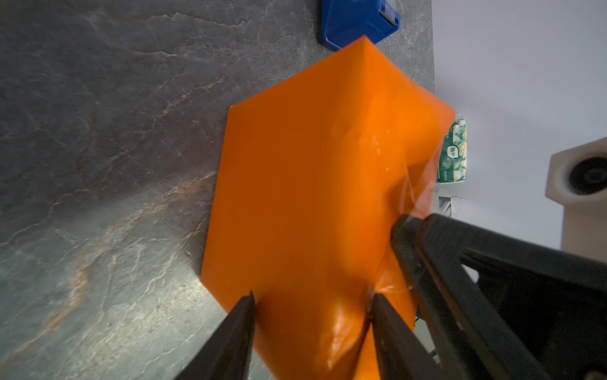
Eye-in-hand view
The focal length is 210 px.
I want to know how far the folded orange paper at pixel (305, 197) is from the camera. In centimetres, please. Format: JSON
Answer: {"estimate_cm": 9.1}
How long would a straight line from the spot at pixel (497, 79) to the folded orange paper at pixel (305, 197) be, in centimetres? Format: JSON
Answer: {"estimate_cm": 58.2}
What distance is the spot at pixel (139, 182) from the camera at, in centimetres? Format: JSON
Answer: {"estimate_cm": 13.9}
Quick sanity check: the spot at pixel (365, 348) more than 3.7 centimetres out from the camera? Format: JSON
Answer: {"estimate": true}
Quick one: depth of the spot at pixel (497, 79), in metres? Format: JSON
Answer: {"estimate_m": 0.451}
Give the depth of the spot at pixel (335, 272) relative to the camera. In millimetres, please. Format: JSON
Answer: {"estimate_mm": 78}
